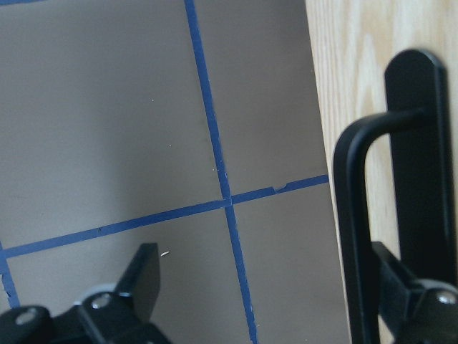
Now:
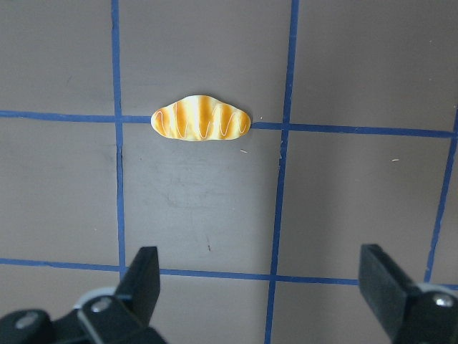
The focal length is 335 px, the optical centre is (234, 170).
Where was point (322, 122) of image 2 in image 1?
[47, 235]
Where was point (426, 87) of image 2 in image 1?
[168, 156]
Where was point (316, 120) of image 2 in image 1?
[38, 235]
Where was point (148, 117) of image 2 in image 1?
out of view
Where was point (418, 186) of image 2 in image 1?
[207, 275]
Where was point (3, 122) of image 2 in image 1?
out of view
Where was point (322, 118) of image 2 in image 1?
[45, 230]
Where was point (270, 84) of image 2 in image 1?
out of view
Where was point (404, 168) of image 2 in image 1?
[180, 260]
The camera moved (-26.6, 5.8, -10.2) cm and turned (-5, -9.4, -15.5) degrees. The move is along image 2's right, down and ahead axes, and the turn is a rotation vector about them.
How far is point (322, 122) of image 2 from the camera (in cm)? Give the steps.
Match in image 1: (47, 235)
Lens distortion: small
Corrected for the turn = (47, 235) rotated by (5, 9.4, 15.5) degrees = (108, 161)
Shift in x = 108 - 322 = -214 px
Pixels from centre = 108 - 234 = -126 px
Depth = (focal length × move right - pixels from centre × move ahead) / shift = (335 × (-26.6) - (-126) × (-10.2)) / (-214) = (-8911 - 1285.2) / (-214) = -10196.2 / (-214) = 47.6 cm
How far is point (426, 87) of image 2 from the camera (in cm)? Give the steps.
Match in image 1: (168, 156)
Lens distortion: small
Corrected for the turn = (168, 156) rotated by (5, 9.4, 15.5) degrees = (233, 118)
Shift in x = 233 - 426 = -193 px
Pixels from centre = 233 - 234 = -1 px
Depth = (focal length × move right - pixels from centre × move ahead) / shift = (335 × (-26.6) - (-1) × (-10.2)) / (-193) = (-8911 - 10.2) / (-193) = -8921.2 / (-193) = 46.2 cm
